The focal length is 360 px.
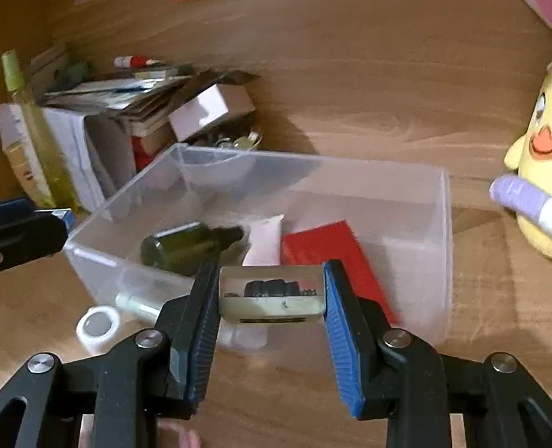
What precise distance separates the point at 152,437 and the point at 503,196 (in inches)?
11.51

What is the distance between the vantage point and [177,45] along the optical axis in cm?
40.2

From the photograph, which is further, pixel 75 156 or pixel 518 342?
pixel 75 156

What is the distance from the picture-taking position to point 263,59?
1.242 feet

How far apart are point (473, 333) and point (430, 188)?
0.400 feet

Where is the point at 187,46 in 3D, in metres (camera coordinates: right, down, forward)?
(-0.110, -0.218, 0.399)

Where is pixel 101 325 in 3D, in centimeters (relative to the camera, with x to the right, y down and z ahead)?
(-13.4, 8.2, 25.1)

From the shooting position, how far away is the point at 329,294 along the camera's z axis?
10.9 centimetres

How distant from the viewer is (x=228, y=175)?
0.347 m

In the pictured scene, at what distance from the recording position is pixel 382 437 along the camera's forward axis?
182mm

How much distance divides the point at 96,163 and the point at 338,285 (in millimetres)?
322

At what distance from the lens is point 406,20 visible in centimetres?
29.9

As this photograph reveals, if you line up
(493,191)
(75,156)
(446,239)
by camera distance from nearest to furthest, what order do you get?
(446,239) → (493,191) → (75,156)

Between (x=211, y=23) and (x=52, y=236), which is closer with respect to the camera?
(x=52, y=236)

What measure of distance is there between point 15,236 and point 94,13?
43.8 cm

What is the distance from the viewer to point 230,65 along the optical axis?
0.396 m

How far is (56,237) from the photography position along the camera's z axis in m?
0.148

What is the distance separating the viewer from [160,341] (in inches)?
3.03

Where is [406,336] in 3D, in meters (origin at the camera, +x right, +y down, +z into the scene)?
(0.031, 0.028, 0.080)

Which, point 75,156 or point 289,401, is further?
point 75,156

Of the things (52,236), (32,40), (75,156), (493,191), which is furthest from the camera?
(32,40)

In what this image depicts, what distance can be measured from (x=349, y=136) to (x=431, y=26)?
0.158m

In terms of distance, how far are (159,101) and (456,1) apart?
32.8 cm
